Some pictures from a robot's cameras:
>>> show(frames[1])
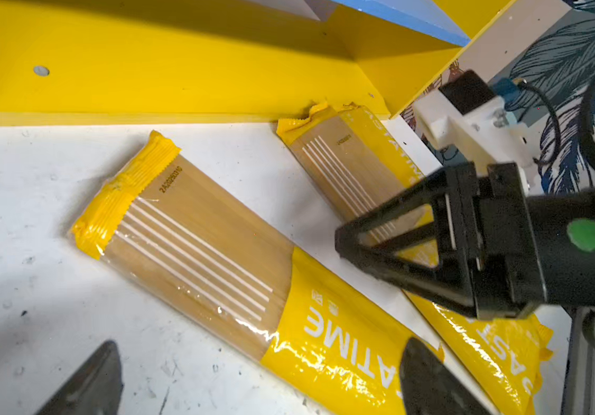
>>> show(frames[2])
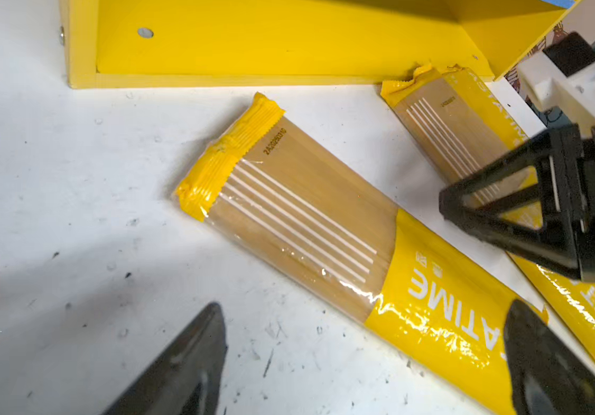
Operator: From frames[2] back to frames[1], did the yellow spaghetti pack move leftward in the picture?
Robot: yes
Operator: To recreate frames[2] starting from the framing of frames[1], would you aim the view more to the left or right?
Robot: left
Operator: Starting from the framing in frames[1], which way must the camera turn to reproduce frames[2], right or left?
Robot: left
